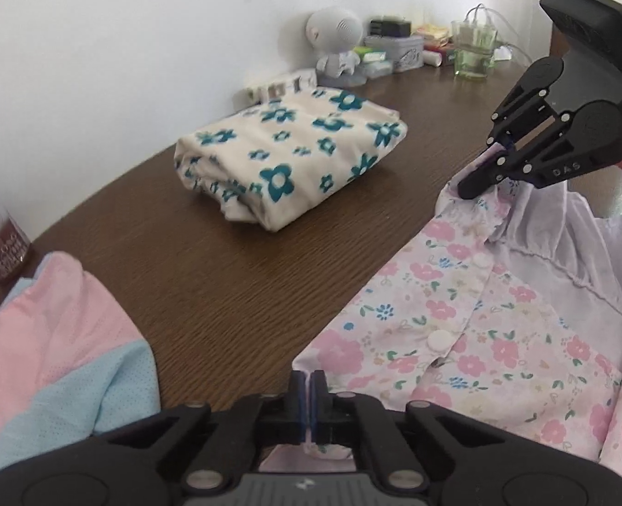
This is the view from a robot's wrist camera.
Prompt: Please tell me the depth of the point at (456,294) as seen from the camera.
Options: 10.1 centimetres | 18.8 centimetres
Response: 18.8 centimetres

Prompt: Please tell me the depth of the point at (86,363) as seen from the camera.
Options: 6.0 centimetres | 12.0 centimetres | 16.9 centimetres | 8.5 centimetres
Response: 16.9 centimetres

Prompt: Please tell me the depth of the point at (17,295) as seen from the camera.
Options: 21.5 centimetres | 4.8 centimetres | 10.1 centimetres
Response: 21.5 centimetres

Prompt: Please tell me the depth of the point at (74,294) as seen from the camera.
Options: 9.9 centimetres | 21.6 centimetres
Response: 21.6 centimetres

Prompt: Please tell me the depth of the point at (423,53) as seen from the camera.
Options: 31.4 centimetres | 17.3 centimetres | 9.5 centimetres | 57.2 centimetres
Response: 57.2 centimetres

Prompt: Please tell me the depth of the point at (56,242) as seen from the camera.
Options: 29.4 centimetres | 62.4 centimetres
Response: 29.4 centimetres

